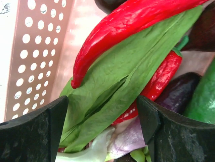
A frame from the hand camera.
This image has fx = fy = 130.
What is the separation between the fingertips and the green leafy vegetable at 127,67? Roughly is fine.
5 centimetres
